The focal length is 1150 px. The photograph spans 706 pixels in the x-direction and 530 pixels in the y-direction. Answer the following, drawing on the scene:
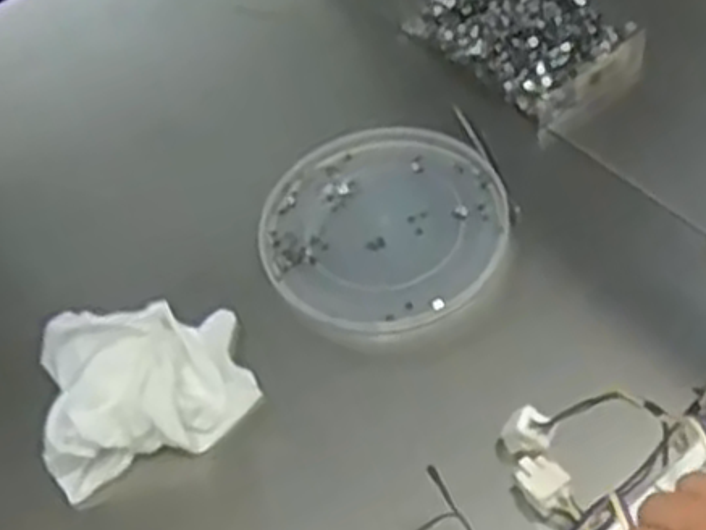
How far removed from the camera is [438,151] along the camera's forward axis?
804mm

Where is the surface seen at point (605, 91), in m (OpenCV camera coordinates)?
(0.182, -0.127, 0.824)

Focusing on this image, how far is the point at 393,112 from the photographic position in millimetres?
1130

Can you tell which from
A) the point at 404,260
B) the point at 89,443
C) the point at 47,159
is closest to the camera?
the point at 89,443

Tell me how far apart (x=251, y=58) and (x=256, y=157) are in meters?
0.09

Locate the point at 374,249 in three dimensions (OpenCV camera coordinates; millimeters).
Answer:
(14, -10, 763)

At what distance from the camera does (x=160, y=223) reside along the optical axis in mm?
1040

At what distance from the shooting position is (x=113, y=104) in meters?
1.02

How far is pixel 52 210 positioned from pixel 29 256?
0.04 metres

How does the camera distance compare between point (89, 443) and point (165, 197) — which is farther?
point (165, 197)

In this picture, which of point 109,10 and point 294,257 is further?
point 109,10

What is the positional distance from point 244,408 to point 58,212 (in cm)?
35.9

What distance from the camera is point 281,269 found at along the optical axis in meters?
0.77

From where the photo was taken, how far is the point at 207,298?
3.443ft

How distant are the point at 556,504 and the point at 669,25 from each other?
1.00 metres

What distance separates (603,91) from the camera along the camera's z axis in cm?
82.4

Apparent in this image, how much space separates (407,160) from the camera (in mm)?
803

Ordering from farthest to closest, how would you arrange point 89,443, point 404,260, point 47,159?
point 47,159 > point 404,260 > point 89,443

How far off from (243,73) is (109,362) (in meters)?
0.42

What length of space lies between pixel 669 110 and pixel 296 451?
91.3 centimetres

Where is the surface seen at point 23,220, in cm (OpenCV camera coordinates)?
(-26.2, -3.5, 99.3)

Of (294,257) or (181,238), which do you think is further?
(181,238)

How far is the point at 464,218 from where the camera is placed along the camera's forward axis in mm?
761
